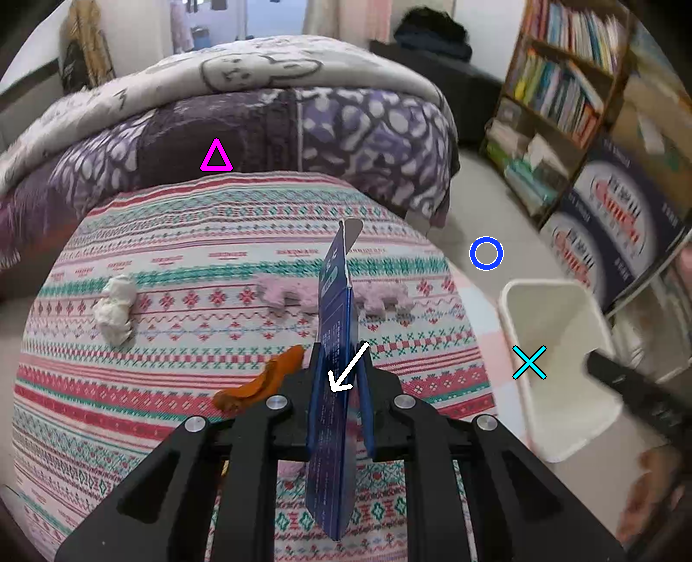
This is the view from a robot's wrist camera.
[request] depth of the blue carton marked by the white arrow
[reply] It's roughly 108 mm from the lens.
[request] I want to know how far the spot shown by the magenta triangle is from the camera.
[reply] Depth: 323 mm.
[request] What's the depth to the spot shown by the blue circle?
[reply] Roughly 669 mm.
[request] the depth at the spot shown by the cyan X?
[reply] Its depth is about 407 mm.
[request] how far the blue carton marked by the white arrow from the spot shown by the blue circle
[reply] Around 710 mm.
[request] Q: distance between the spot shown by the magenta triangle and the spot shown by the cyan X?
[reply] ~647 mm
